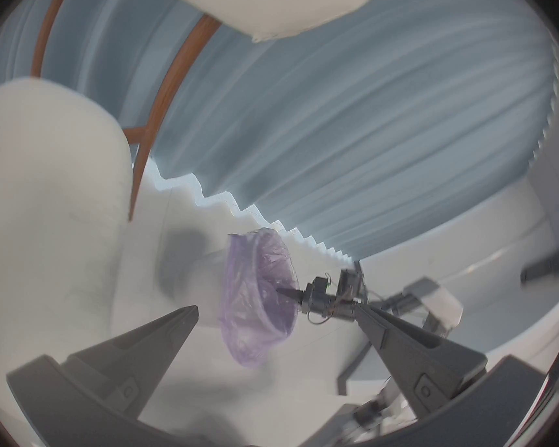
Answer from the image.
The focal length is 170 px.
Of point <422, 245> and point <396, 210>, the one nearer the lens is point <396, 210>.
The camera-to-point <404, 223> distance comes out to 1301 millimeters.
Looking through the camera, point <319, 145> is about 610 millimeters away.
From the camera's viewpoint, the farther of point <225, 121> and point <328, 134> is point <328, 134>.
